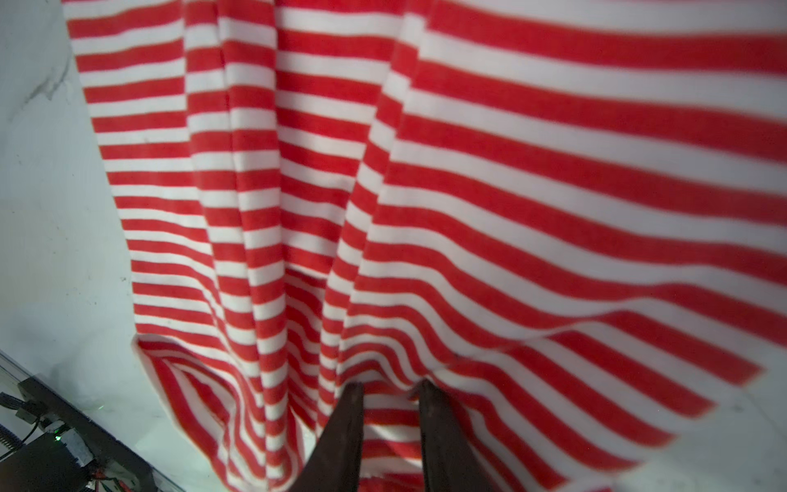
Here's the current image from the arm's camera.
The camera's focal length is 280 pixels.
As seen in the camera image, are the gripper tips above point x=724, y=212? no
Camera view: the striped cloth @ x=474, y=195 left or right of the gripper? right
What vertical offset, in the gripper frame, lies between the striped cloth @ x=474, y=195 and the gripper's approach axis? up 6.8 centimeters
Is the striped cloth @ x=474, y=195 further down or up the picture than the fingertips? up
